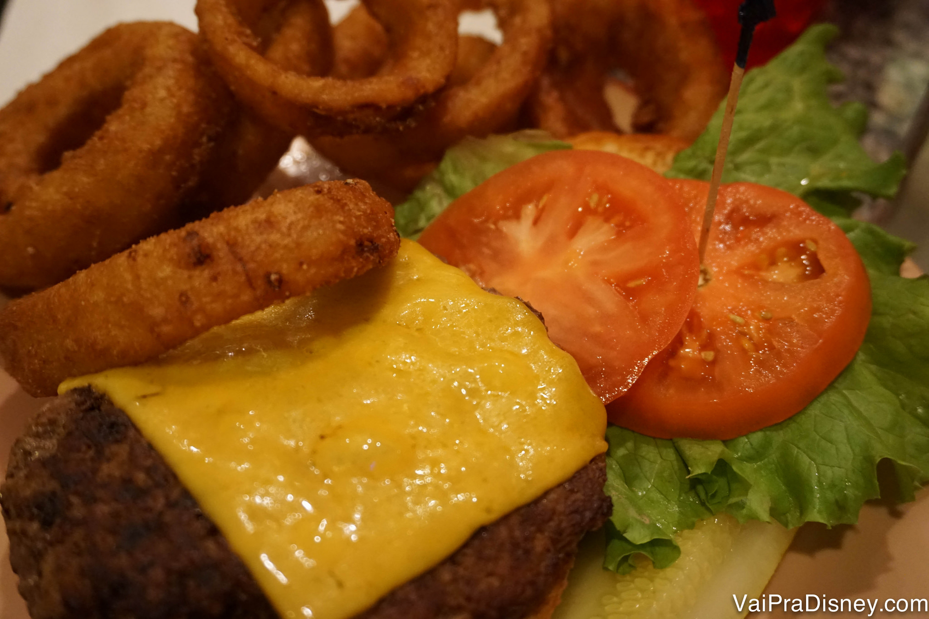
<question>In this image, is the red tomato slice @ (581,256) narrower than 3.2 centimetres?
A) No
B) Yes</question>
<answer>A</answer>
